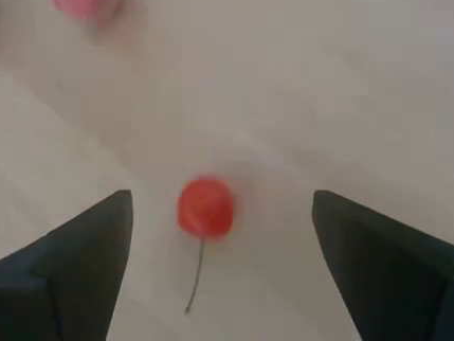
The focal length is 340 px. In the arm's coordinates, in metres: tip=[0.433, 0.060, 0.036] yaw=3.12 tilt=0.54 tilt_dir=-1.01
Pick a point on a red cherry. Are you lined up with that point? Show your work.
Red cherry: pixel (206, 207)
Where the gripper would land: (256, 202)
Error right in the image ≈ -0.017 m
Error up in the image ≈ -0.001 m
Image right, in the arm's axes = (cos(yaw), sin(yaw)) = (cos(3.12), sin(3.12)) = (-1.000, 0.022)
Image up, in the arm's axes = (-sin(yaw), cos(yaw)) = (-0.022, -1.000)
Move = error right · image right + error up · image up = -0.017 · (-1.000, 0.022) + (-0.001) · (-0.022, -1.000) = (0.017, 0.001) m
New position = tip + move = (0.433, 0.060) + (0.017, 0.001) = (0.450, 0.061) m
Distance to move = √(0.017² + 0.001²) = 0.017 m
Lined up (within 0.02 m)? 0.017 < 0.02, so yes
